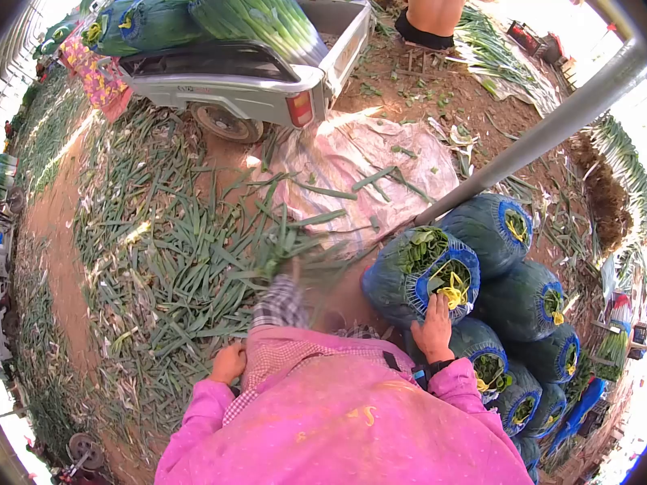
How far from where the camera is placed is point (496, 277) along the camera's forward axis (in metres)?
0.707

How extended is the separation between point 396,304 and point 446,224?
38.3 cm

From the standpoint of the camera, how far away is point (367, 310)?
1.230m

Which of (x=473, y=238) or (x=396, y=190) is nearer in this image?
(x=473, y=238)

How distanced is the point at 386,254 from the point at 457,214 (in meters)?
0.313

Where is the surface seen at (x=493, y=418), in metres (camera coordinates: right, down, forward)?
(0.272, 0.274, 0.248)

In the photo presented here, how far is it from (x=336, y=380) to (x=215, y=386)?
25.6 cm

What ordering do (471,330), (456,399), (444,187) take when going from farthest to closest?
(444,187)
(471,330)
(456,399)

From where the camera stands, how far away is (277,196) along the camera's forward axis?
127.6cm

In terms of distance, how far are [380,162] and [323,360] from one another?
3.815ft

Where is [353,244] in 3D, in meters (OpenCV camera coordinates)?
(0.150, 0.010, 1.225)

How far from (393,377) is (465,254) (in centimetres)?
40.9

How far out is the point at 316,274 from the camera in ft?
4.044

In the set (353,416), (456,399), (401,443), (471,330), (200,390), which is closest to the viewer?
(401,443)

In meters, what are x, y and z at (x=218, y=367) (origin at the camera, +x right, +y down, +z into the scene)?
(-0.239, 0.282, 0.478)

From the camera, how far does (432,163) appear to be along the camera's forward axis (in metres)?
1.286

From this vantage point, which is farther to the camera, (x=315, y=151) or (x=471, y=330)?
(x=315, y=151)

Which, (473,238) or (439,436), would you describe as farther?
(473,238)

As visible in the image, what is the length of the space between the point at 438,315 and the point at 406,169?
1.000 m

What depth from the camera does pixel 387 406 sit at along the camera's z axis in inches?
8.56

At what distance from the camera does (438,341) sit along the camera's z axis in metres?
0.450

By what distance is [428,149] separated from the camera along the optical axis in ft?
4.241

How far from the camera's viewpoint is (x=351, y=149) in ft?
4.257
